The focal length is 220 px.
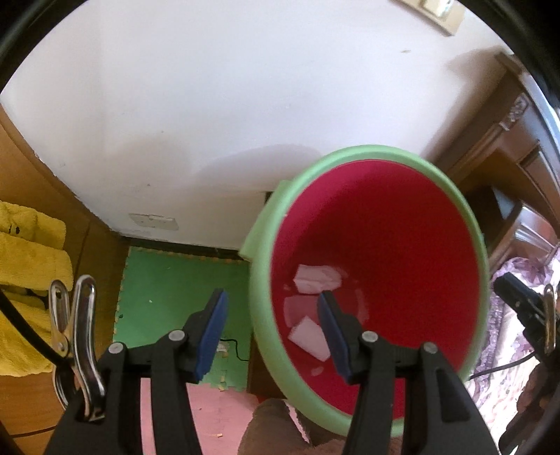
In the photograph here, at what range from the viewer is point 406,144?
0.287 metres

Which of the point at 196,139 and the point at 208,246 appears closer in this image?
the point at 196,139

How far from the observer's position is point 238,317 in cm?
85.8

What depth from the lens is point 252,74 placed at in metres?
0.213

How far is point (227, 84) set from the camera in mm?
227

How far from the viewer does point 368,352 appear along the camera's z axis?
0.228ft

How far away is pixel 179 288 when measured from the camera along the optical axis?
87.2 cm

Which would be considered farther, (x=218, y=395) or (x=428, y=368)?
(x=218, y=395)

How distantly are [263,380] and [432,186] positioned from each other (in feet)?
1.266

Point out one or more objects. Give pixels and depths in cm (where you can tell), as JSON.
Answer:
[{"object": "bin", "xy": [260, 280], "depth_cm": 13.4}, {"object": "yellow cloth", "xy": [25, 280]}, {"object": "green floor mat", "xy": [175, 291], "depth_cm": 86.5}]

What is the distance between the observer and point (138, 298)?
827 mm

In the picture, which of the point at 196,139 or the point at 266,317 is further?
the point at 196,139

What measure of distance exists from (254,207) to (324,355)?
1.224 feet

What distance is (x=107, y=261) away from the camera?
28.22 inches

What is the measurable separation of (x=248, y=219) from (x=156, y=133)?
1.128 ft

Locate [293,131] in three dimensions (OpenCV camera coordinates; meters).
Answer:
(0.028, -0.167, 0.304)

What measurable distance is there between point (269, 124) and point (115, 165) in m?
0.369

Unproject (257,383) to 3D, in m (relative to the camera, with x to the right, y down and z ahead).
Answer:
(-0.031, 0.255, 0.315)
